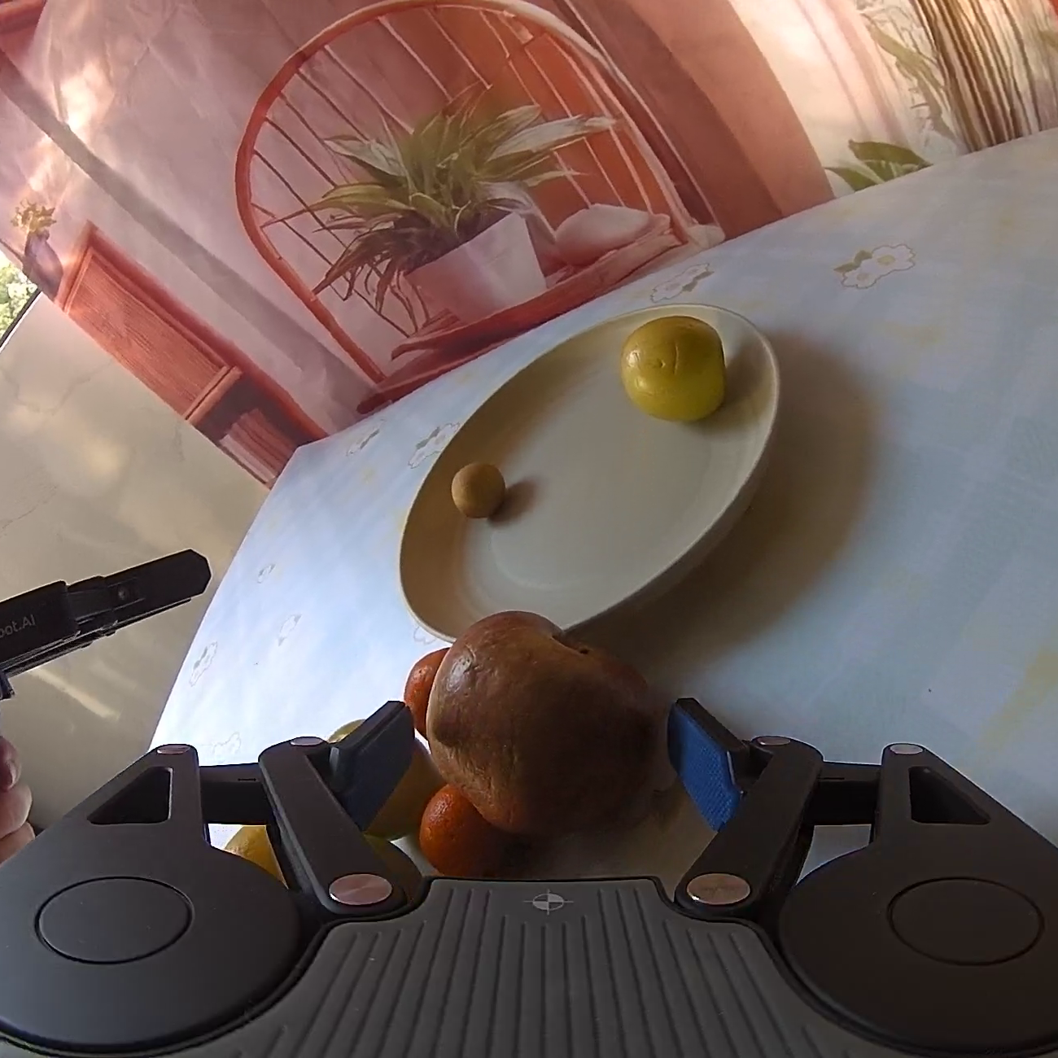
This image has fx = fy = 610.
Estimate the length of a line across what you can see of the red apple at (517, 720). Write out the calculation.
Physical span ≈ 5.7 cm
Edge pixels: (437, 675), (641, 790)
Span in the image = √((641 − 437)² + (790 − 675)²) = 234 px
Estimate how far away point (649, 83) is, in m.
0.36
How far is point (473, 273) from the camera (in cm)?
53.4
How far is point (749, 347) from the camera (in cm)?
23.3
